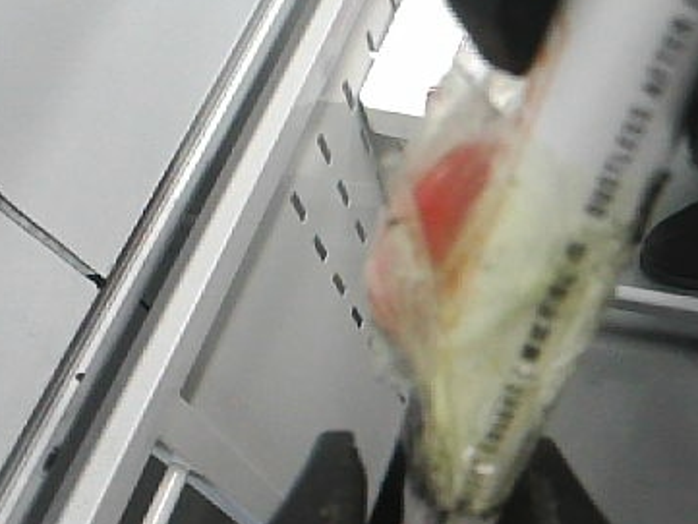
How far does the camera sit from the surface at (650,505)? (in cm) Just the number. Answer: 110.2
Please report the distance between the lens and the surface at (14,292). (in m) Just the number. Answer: 0.322
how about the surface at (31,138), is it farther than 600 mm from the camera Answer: No
